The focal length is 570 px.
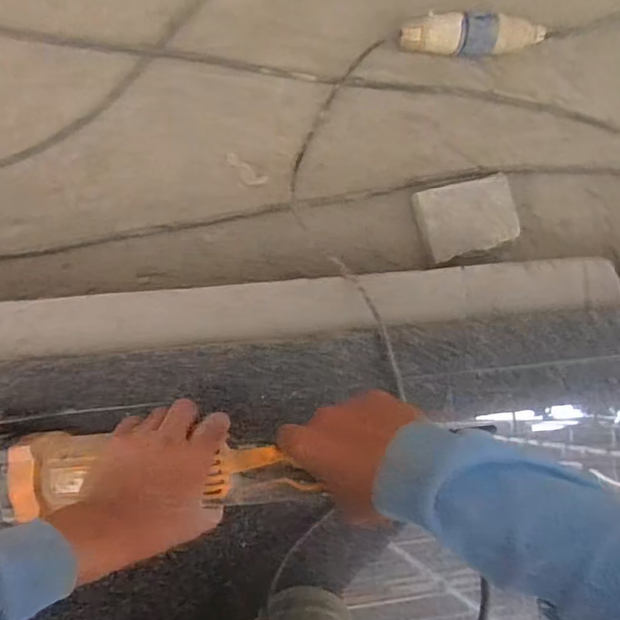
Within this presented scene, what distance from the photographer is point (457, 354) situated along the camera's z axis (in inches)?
23.65

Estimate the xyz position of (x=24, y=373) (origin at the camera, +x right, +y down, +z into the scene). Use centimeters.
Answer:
(-27.2, 6.1, 52.8)

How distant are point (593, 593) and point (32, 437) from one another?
426 millimetres

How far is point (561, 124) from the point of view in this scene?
0.878 metres

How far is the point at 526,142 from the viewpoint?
2.810ft

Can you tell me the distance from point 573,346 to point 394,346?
0.198 m

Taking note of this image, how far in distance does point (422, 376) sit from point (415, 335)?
0.140ft

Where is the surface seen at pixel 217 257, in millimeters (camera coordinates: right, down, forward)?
(-125, -67, 773)

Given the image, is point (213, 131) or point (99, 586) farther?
point (213, 131)

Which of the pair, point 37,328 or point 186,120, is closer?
point 37,328

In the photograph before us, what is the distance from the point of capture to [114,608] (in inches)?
20.07

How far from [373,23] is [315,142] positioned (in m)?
0.173

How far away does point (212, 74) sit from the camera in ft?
2.563

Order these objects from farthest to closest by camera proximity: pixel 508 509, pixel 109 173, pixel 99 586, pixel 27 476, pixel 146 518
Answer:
1. pixel 109 173
2. pixel 99 586
3. pixel 27 476
4. pixel 146 518
5. pixel 508 509

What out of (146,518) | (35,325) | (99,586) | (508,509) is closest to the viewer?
(508,509)

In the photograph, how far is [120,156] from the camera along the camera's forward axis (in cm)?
73.0

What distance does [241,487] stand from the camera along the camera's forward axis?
43.3cm

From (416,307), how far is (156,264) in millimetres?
342

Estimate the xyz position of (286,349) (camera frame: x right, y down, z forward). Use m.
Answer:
(-0.024, 0.042, 0.571)

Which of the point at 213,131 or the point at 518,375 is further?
the point at 213,131

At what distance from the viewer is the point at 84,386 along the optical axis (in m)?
0.540

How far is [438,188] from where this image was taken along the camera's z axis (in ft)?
2.632

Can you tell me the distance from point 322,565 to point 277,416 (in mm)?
154
